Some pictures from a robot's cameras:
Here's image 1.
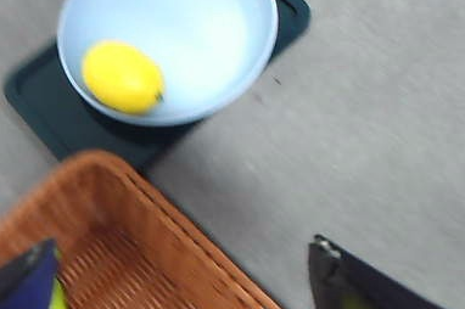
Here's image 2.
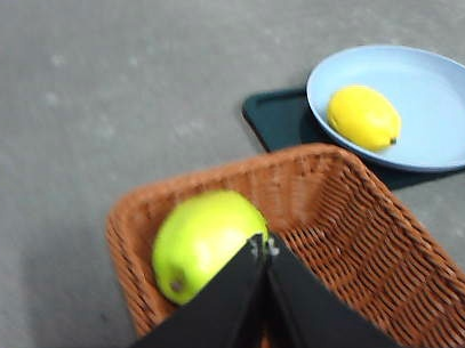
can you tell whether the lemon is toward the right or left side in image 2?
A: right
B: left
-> A
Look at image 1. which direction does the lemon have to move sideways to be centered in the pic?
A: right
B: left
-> A
